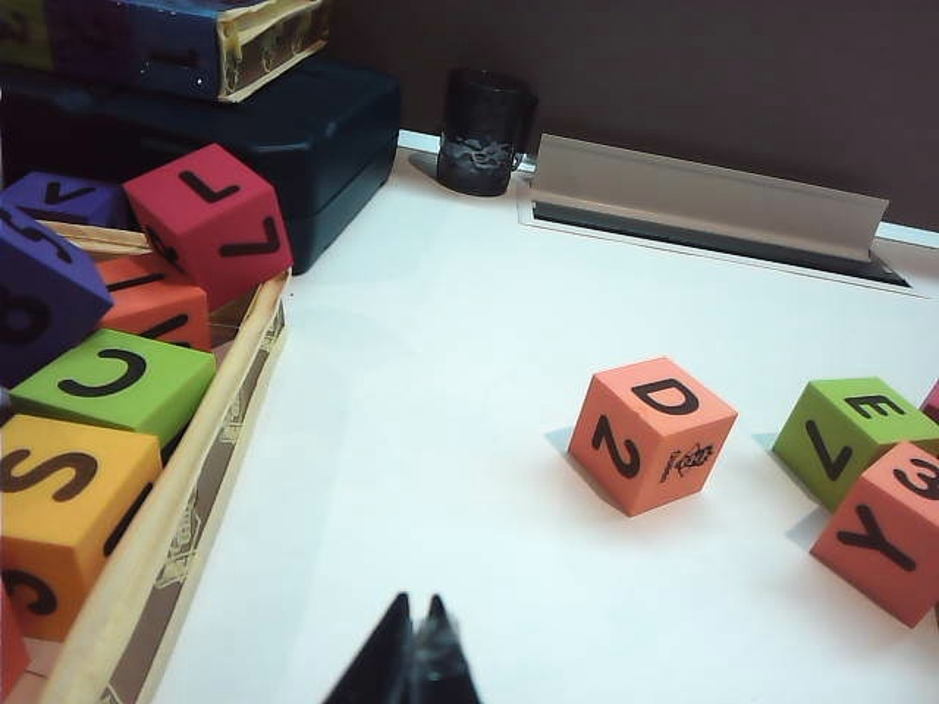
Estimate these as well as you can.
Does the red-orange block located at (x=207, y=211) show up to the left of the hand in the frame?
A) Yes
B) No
A) Yes
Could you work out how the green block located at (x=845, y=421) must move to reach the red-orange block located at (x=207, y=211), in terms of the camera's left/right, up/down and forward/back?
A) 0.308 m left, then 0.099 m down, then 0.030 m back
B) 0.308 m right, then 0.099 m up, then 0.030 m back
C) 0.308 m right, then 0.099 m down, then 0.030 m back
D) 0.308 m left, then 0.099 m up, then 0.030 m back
D) 0.308 m left, then 0.099 m up, then 0.030 m back
